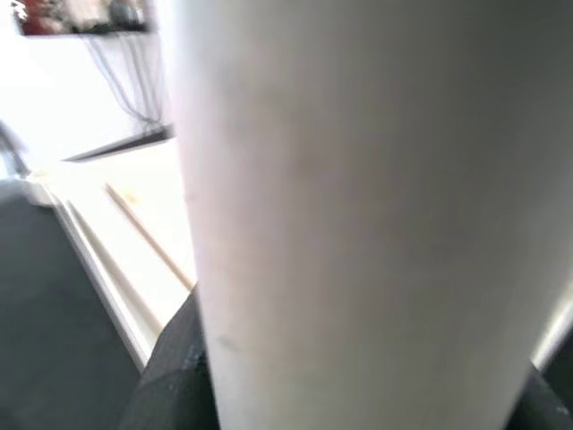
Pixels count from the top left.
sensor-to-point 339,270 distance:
5.3 cm
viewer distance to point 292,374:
6.2 cm
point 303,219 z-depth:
5.1 cm
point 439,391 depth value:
6.2 cm
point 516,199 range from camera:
4.8 cm
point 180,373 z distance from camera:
6.4 cm
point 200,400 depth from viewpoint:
6.4 cm
